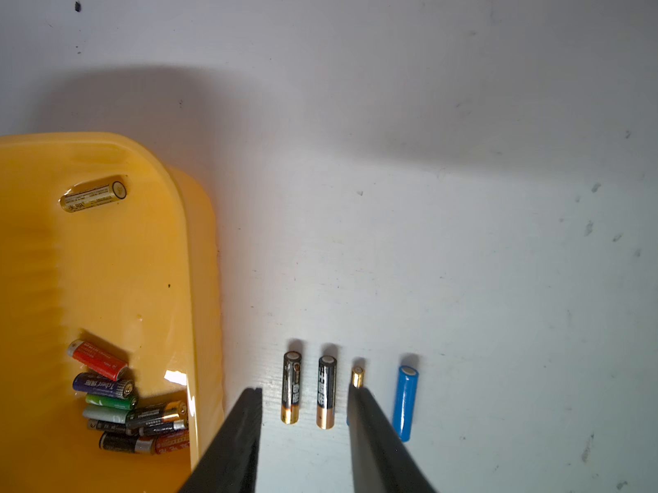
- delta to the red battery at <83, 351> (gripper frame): 0.177 m to the left; 0.085 m down; 0.101 m forward
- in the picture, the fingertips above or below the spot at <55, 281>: below
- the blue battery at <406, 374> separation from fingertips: 0.131 m
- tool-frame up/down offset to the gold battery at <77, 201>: 0.022 m up
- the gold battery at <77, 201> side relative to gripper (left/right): left
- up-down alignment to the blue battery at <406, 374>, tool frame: 0.076 m down
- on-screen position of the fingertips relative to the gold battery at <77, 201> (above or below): below
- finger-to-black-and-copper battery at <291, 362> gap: 0.113 m
